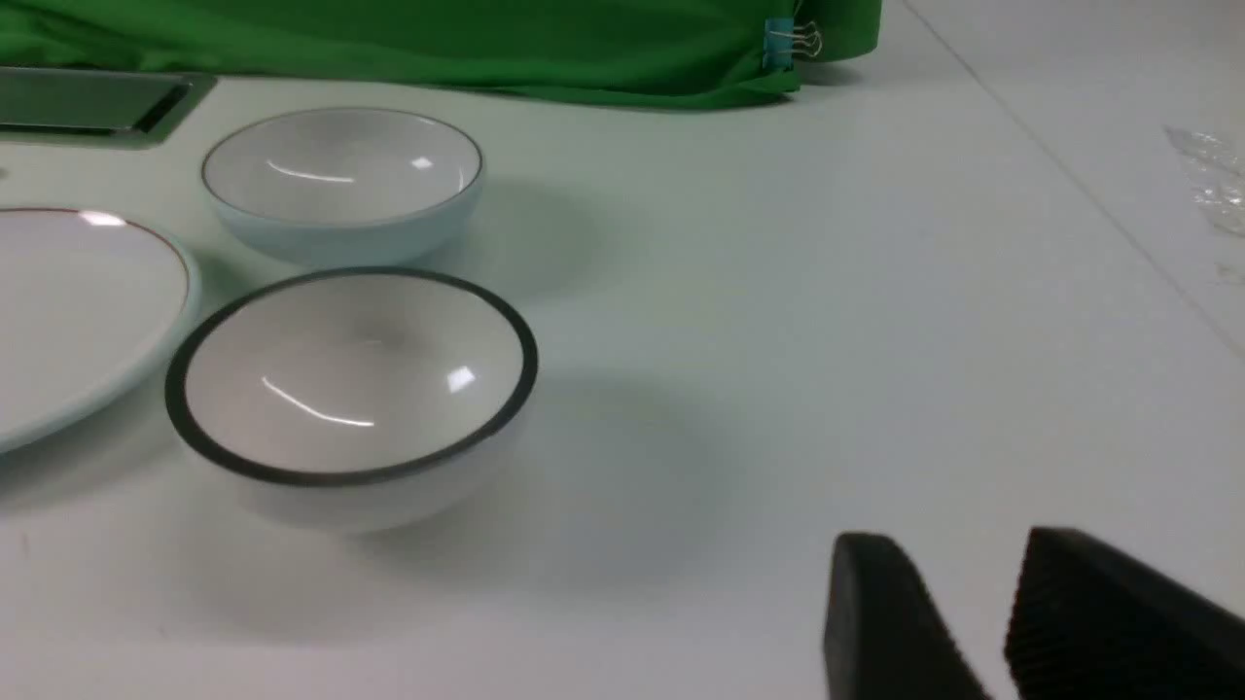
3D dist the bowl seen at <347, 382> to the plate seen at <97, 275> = 15.6 cm.
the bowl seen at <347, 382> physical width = 10.7 cm.
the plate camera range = 39.0 cm.
